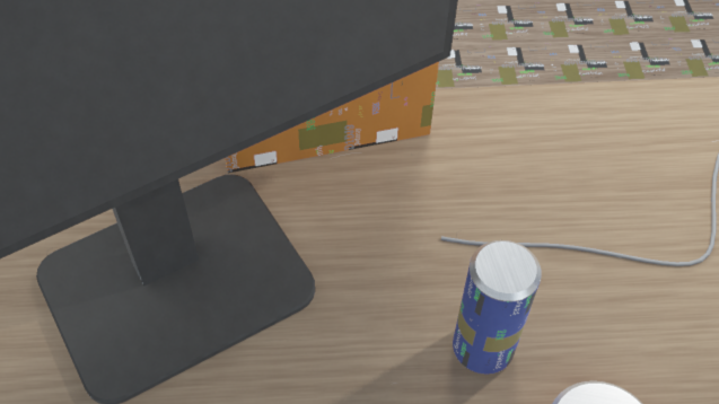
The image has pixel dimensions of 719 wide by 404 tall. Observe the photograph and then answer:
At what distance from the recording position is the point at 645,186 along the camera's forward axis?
2.835 ft

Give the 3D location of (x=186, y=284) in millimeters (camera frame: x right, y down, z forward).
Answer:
(-156, 75, 780)

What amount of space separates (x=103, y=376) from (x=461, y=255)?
0.34 meters

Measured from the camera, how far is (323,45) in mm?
660

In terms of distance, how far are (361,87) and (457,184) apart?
0.18 meters

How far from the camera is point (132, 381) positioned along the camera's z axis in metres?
0.72

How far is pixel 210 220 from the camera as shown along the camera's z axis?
821mm

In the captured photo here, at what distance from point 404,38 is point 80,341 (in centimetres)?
37.9

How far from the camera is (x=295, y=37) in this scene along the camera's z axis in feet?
2.09

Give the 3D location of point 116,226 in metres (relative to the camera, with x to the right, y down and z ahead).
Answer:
(-0.231, 0.023, 0.816)

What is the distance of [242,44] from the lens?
2.005ft

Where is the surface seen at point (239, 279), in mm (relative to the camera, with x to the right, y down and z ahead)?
(-109, 70, 784)

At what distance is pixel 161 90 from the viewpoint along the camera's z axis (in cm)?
60.1

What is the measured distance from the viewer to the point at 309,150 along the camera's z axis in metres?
0.87

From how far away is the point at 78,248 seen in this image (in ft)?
2.62
